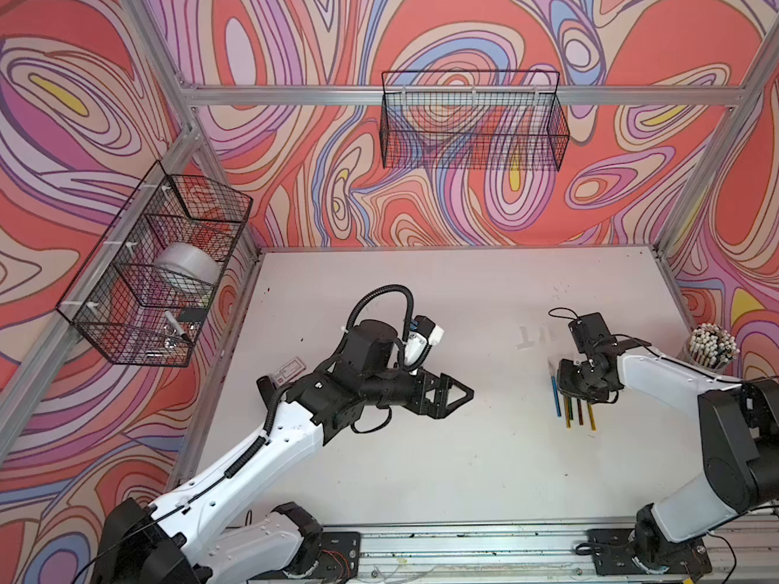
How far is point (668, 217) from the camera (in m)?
1.199
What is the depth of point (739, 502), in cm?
46.4
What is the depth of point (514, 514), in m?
0.801
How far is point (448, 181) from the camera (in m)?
1.110
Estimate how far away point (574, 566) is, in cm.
74.2
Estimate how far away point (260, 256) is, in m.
1.230
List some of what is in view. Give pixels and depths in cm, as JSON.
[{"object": "aluminium frame corner post", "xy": [252, 245], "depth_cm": 122.3}, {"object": "silver tape roll", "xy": [193, 270], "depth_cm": 73.9}]
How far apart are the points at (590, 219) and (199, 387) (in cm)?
109.3
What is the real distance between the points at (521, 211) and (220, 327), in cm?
84.9
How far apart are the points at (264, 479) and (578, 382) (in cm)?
57.7
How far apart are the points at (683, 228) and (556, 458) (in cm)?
73.8
